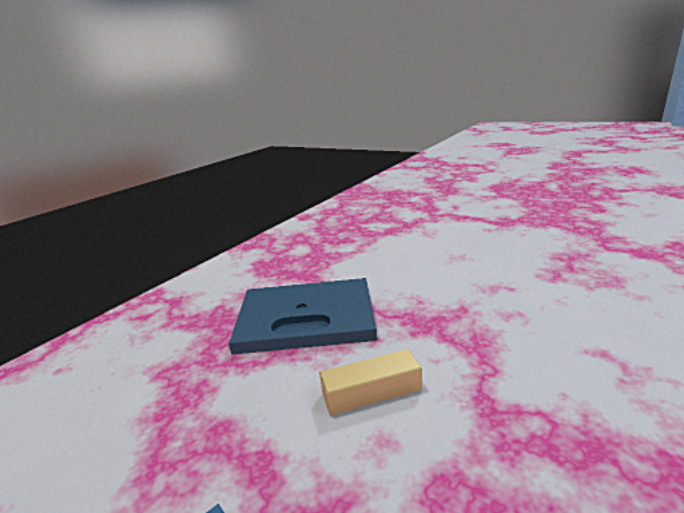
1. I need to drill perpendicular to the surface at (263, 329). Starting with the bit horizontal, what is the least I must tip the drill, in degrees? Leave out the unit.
89
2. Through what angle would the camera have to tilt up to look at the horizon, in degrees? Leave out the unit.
25
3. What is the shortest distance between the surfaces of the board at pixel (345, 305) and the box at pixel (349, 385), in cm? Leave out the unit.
3.9
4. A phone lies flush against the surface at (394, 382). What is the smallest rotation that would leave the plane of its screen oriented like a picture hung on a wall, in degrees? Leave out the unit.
1
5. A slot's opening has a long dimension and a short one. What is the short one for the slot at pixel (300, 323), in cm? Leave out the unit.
2.2
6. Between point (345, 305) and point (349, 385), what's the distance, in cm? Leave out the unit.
10.4
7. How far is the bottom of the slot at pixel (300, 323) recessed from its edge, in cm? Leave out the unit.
0.7
